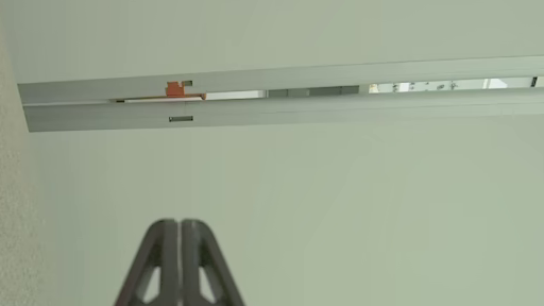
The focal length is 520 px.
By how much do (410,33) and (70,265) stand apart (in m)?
0.622

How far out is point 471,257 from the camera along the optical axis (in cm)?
92.1

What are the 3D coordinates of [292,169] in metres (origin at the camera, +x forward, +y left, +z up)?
(0.806, -0.028, -0.025)

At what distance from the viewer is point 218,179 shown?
0.794 metres

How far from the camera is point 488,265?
93.4cm

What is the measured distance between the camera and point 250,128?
767mm

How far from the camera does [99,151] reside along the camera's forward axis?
0.746 metres

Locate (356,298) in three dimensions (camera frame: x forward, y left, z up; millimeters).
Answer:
(931, -144, -253)

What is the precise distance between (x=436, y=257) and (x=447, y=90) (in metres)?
0.287

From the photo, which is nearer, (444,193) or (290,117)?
(290,117)

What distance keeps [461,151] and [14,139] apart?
2.133 feet

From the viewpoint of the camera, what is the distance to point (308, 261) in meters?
0.885

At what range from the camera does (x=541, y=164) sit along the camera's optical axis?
860mm

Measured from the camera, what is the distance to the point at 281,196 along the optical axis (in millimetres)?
823

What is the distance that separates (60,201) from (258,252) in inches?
13.24

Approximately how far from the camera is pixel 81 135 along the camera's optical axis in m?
0.732

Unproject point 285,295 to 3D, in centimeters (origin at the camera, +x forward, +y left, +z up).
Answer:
(91.1, -2.3, -25.0)

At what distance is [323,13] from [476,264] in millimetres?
503

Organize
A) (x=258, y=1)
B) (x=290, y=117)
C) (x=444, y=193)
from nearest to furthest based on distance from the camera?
(x=258, y=1)
(x=290, y=117)
(x=444, y=193)

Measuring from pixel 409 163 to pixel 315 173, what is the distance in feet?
0.451

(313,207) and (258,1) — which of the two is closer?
(258,1)

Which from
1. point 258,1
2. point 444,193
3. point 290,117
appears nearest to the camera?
point 258,1

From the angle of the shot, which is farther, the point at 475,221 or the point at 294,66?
the point at 475,221
